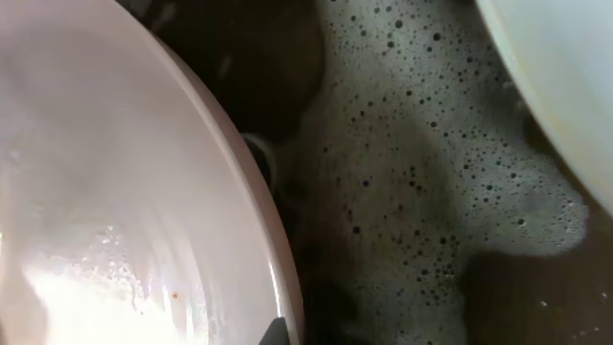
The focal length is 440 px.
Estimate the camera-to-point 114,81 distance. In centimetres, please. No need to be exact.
Looks like 11 cm.
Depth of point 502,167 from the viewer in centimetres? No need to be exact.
The depth is 8 cm.
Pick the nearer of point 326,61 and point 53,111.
The closer one is point 326,61.
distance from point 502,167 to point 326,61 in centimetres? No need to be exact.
~4 cm
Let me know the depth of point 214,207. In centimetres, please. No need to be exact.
11 cm, roughly.
